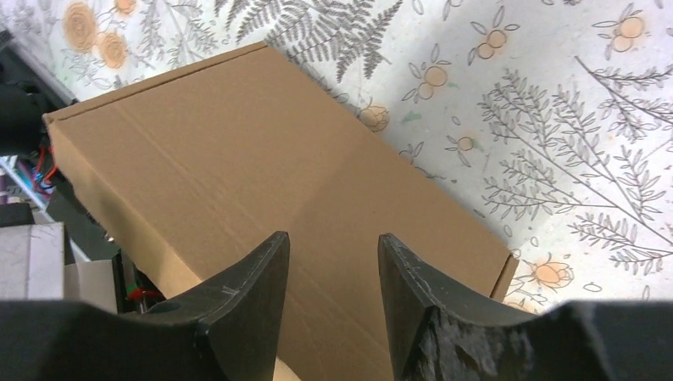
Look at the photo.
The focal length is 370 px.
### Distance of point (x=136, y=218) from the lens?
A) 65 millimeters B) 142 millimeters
B) 142 millimeters

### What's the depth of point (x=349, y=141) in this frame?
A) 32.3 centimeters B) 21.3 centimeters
B) 21.3 centimeters

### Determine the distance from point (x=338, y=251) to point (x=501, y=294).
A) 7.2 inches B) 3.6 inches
B) 3.6 inches

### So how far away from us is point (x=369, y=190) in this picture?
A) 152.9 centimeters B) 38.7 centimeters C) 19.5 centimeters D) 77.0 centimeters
C) 19.5 centimeters

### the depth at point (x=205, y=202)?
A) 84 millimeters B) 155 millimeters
B) 155 millimeters

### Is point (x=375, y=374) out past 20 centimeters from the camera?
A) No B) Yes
A) No

